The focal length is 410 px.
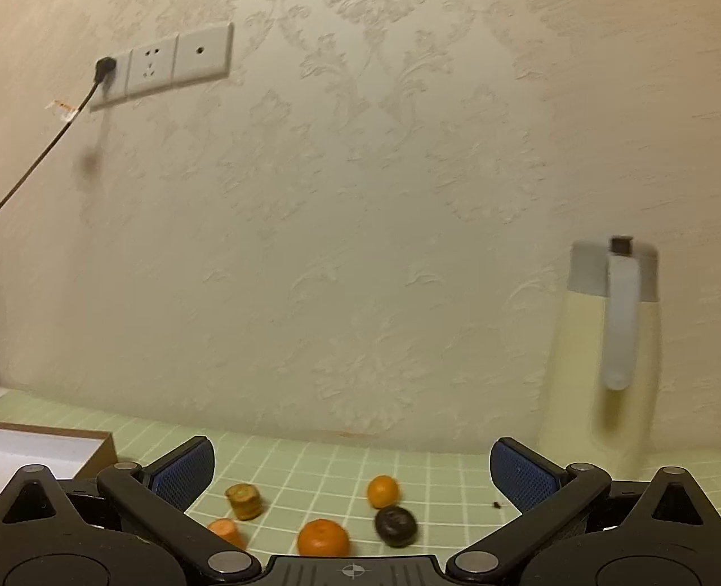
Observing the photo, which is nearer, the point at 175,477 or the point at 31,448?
the point at 175,477

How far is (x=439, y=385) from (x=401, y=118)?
0.337 m

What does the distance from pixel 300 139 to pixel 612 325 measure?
0.415m

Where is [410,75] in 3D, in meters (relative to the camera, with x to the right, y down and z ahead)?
(0.063, -0.278, 0.483)

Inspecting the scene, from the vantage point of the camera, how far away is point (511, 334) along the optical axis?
49.7 cm

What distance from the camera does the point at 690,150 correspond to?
0.427 m

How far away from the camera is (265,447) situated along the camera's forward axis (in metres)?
0.499

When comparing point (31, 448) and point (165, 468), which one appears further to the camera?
point (31, 448)

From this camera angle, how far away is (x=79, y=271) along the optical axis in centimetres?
58.5

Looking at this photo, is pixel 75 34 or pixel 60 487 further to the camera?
pixel 75 34

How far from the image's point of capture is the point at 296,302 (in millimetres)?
535

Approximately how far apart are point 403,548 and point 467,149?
1.446 ft

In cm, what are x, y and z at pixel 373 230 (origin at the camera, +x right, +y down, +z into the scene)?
(1.5, -7.7, 51.0)

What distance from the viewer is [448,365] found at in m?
0.513

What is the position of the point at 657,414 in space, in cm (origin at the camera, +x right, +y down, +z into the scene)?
(42.1, 15.7, 46.8)

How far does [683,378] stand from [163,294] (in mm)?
755

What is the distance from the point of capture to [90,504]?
0.231 feet

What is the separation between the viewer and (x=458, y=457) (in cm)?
48.7

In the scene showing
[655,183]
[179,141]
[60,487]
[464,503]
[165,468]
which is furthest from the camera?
[179,141]

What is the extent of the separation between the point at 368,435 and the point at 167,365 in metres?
0.314

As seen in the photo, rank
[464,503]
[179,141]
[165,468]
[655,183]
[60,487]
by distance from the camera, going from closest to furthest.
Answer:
[60,487] → [165,468] → [464,503] → [655,183] → [179,141]

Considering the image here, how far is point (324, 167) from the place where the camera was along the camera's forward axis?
511mm

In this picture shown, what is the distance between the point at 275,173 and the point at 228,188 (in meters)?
0.067
